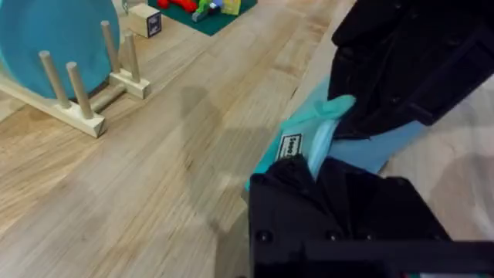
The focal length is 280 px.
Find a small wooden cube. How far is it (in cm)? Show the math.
Pixel: (145, 21)
Endpoints: (128, 20), (160, 20)
Span in the image = 160 − 128 = 32 px
Physical span ≈ 4.2 cm
Distance = focal length × physical span ÷ span in the image = 280 × 4.2 ÷ 32 = 36.8 cm
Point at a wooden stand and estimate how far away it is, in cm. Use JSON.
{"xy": [52, 76], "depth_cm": 23.4}
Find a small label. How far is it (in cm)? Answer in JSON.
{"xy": [291, 147], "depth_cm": 20.9}
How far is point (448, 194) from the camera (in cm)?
30.1
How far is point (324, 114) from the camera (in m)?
0.211
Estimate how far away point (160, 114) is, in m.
0.298
